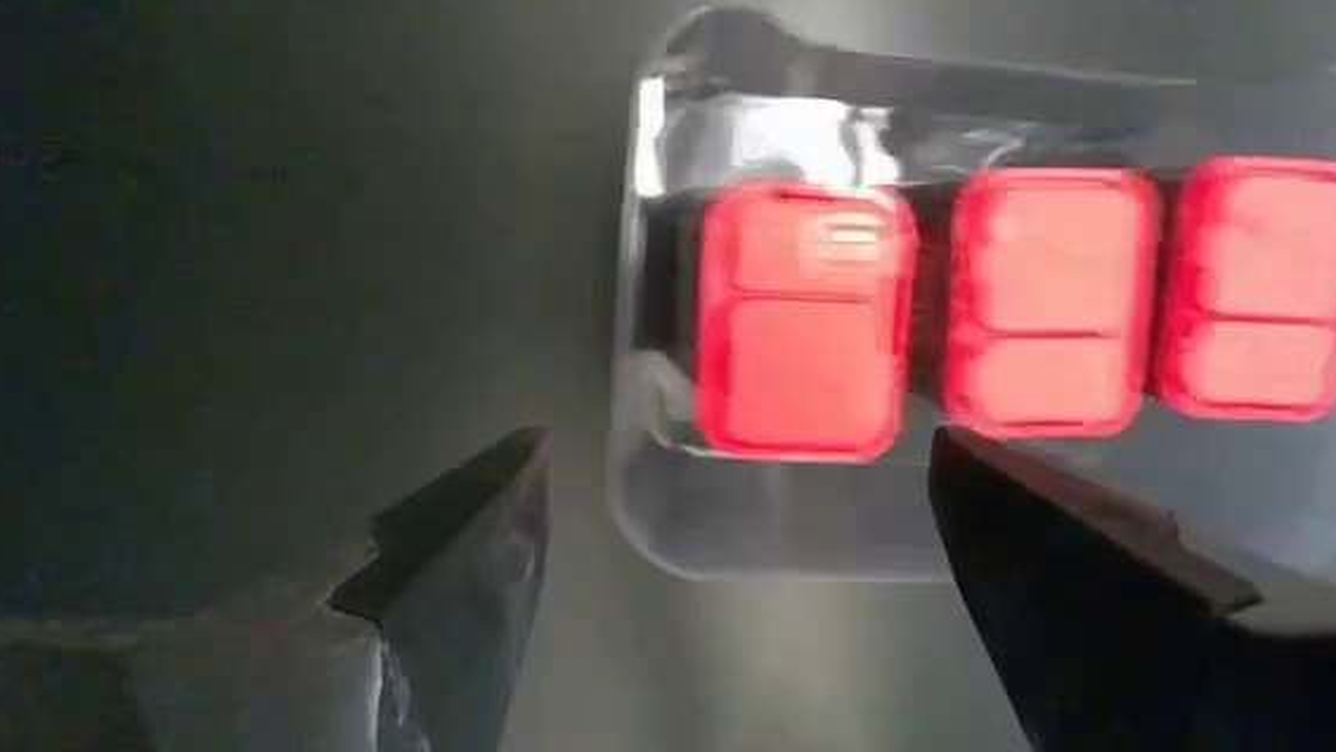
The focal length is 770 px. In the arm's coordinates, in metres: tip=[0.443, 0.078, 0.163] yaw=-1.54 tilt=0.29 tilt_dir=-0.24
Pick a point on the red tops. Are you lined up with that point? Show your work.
Red tops: pixel (798, 327)
Where the gripper would land: (700, 386)
Offset right in the image ≈ 0.022 m
Offset up in the image ≈ 0.013 m
Image right, in the arm's axes = (cos(yaw), sin(yaw)) = (cos(-1.54), sin(-1.54)) = (0.031, -1.000)
Image up, in the arm's axes = (-sin(yaw), cos(yaw)) = (1.000, 0.031)
Move = offset right * image right + offset up * image up = 0.022 * (0.031, -1.000) + 0.013 * (1.000, 0.031) = (0.014, -0.022) m
New position = tip + move = (0.443, 0.078) + (0.014, -0.022) = (0.457, 0.056) m
Distance to move = sqrt(0.014^2 + (-0.022)^2) = 0.026 m
Lined up (within 0.02 m)? 0.026 >= 0.02, so no
